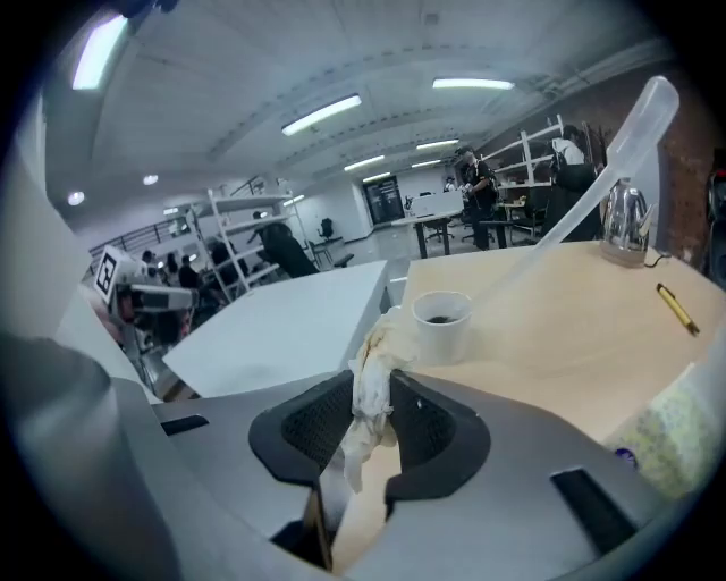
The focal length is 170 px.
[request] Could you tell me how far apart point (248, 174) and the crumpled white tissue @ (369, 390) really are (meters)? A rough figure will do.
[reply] 4.91 m
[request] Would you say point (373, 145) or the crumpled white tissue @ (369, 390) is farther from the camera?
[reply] point (373, 145)
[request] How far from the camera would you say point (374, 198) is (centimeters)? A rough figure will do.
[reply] 496 cm
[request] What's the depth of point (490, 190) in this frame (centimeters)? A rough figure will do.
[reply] 187 cm
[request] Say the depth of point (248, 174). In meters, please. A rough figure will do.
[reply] 3.05 m
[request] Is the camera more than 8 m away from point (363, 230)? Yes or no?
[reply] no
